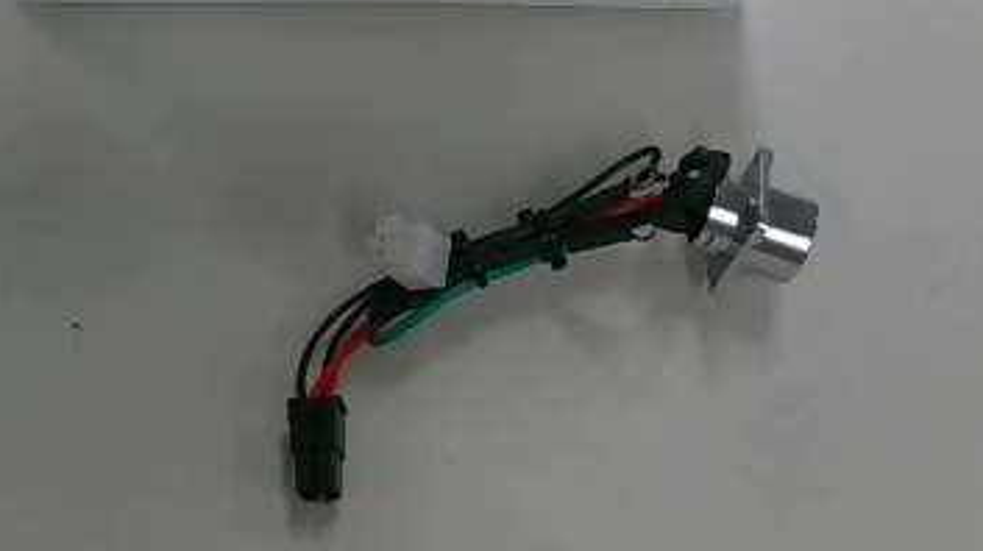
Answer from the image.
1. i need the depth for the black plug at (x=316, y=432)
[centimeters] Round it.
It's 28 cm away.
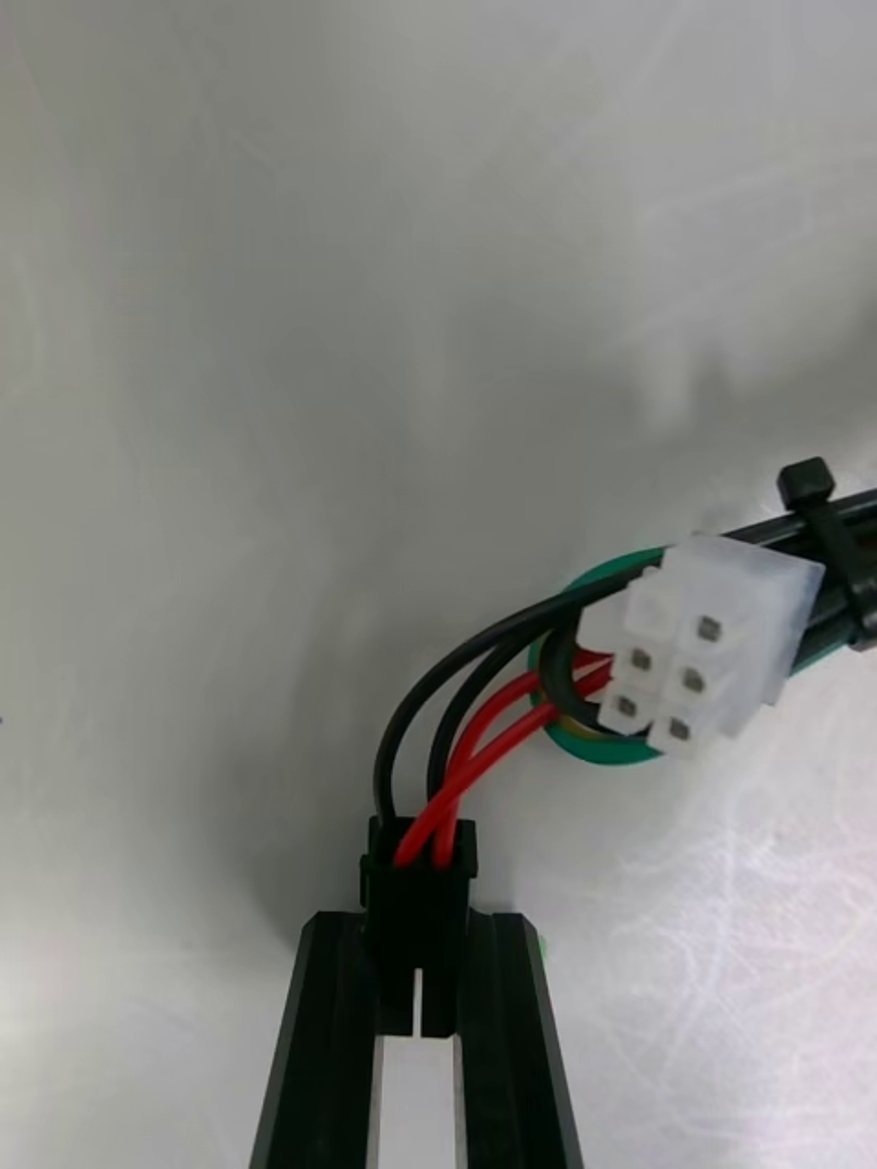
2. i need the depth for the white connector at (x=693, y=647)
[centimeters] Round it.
It's 7 cm away.
